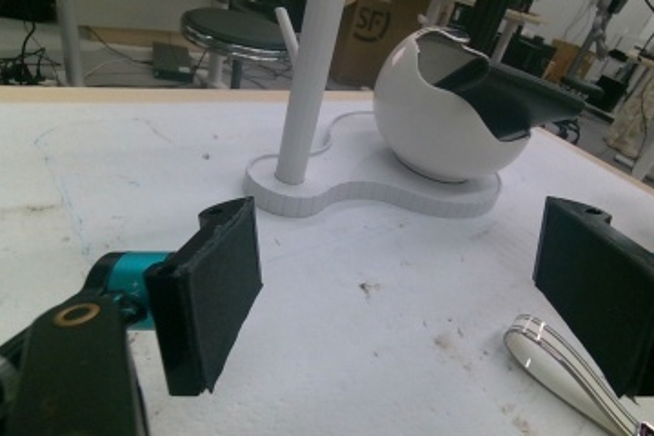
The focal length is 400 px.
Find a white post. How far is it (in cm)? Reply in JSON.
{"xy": [302, 117], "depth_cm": 24.2}
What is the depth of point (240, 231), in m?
0.090
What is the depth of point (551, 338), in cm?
20.2
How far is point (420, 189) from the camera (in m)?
0.312
